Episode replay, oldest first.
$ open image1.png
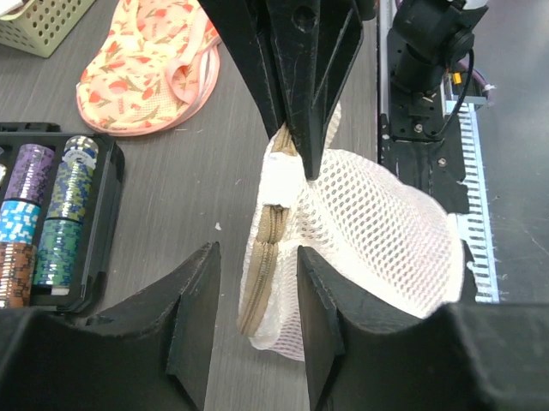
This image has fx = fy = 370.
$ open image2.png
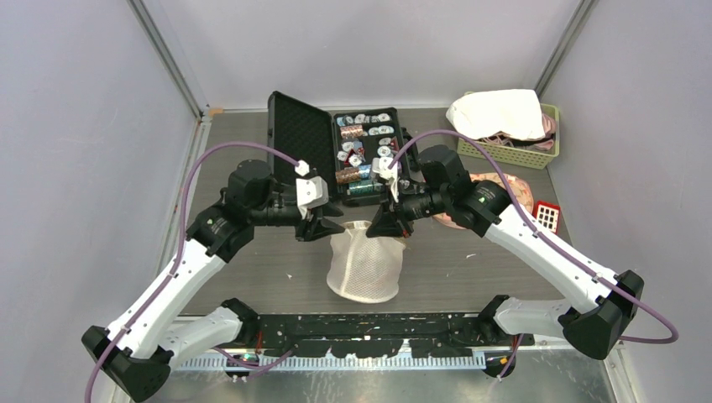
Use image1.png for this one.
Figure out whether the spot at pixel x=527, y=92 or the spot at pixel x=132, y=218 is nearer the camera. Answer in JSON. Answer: {"result": "spot at pixel x=132, y=218"}
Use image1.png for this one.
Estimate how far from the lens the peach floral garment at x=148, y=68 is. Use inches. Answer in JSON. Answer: {"result_in": 19.9}
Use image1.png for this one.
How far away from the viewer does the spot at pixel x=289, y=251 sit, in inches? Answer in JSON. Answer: {"result_in": 6.8}
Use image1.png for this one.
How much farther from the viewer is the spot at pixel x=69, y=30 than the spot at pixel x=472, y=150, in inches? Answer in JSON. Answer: {"result_in": 3.3}
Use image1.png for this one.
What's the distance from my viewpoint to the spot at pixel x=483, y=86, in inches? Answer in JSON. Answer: {"result_in": 20.9}
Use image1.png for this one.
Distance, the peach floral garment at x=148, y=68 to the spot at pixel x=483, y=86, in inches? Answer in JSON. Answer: {"result_in": 18.5}
